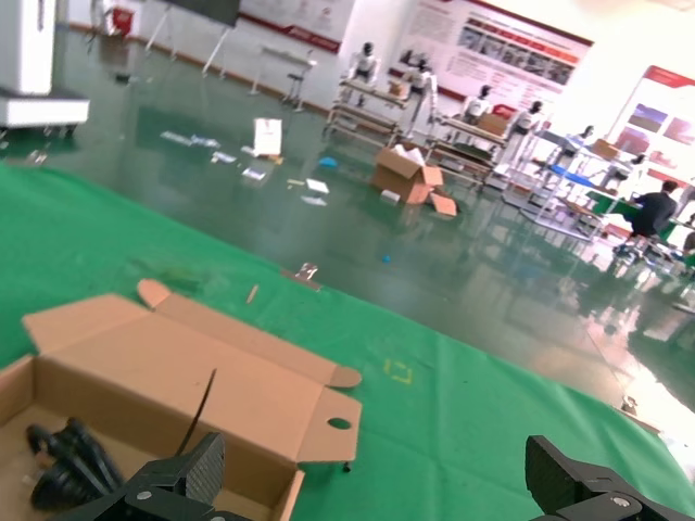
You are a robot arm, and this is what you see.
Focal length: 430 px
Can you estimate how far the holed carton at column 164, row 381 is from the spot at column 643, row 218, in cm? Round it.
663 cm
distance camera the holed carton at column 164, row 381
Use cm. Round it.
39 cm
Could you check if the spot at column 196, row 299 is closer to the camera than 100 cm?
yes
